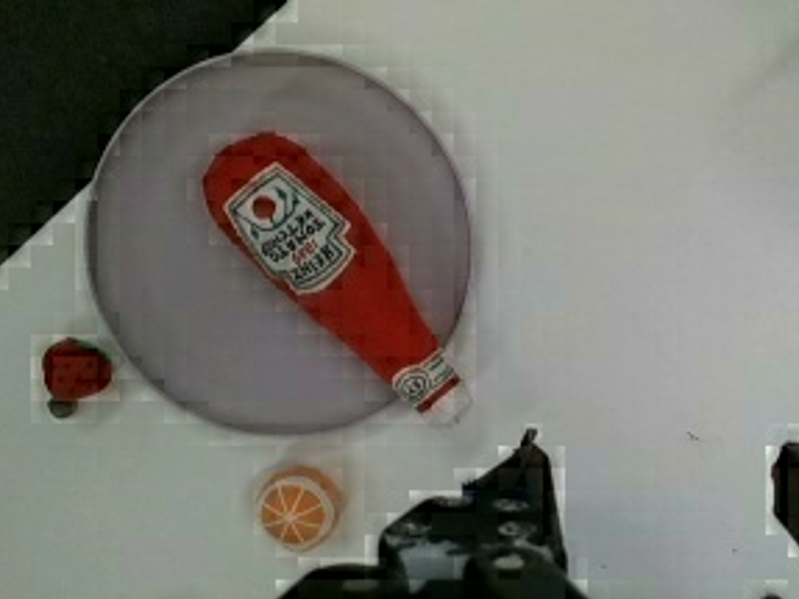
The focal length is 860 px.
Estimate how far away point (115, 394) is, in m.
0.552
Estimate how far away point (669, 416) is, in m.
0.558
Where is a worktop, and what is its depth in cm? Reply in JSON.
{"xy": [677, 235], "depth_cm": 55.4}
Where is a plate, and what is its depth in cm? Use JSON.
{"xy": [162, 346], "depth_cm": 55.1}
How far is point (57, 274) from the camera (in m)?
0.548
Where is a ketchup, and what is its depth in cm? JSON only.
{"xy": [335, 274], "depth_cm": 50.8}
